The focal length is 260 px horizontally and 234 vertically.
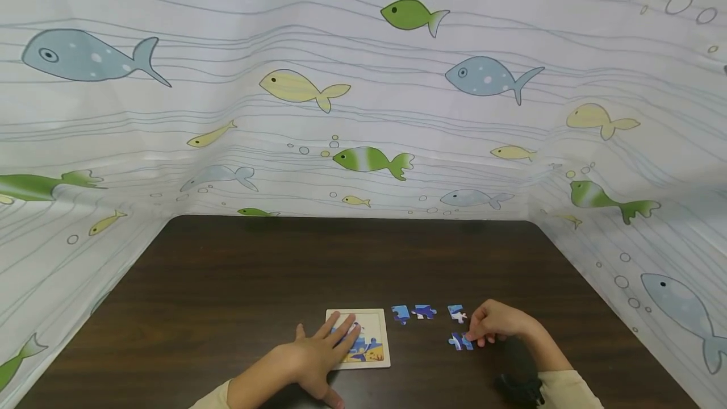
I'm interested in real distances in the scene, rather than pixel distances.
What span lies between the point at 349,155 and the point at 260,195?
9.66 inches

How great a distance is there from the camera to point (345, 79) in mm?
435

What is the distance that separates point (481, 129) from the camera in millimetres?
506

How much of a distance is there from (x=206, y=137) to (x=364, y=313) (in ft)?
1.486

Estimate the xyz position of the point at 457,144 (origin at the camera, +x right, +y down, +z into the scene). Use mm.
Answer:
(179, -134, 530)

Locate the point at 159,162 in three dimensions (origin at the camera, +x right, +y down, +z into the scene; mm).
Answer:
(-365, -82, 460)

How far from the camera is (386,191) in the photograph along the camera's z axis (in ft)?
2.027

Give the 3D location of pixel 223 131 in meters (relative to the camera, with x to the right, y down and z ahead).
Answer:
(-0.260, -0.145, 0.472)

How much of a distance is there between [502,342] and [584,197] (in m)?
0.382

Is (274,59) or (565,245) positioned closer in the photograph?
(274,59)

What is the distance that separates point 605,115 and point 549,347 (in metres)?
0.498

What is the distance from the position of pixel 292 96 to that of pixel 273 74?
0.143 ft

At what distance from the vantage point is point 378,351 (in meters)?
0.445

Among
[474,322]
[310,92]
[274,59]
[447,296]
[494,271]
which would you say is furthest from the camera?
[494,271]

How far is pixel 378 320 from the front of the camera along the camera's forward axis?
1.617ft

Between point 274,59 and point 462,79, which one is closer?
point 274,59

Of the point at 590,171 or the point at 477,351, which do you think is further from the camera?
the point at 590,171

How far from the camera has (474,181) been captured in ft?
1.949

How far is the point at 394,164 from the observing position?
22.59 inches

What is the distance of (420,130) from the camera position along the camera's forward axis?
1.700ft

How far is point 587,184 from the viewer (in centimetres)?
57.2

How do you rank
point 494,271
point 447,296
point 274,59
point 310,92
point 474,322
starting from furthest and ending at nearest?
1. point 494,271
2. point 447,296
3. point 474,322
4. point 310,92
5. point 274,59

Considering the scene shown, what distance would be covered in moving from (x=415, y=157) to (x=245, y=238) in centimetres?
44.9
